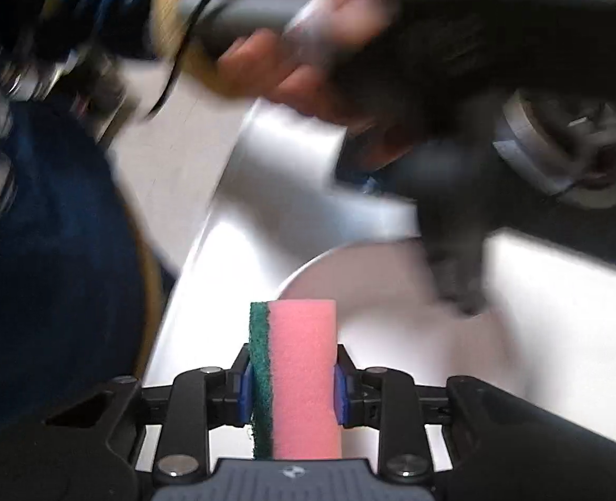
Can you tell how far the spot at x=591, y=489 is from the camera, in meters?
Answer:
0.041 meters.
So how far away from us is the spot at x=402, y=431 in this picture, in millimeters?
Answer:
68 millimeters.
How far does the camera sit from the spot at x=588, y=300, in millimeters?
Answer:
278 millimeters.
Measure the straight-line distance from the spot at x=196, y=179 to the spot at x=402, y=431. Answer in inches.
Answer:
51.6 inches.
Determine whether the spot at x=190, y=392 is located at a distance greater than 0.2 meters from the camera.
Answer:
No.
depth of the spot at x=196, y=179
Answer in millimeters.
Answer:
1287 millimeters.
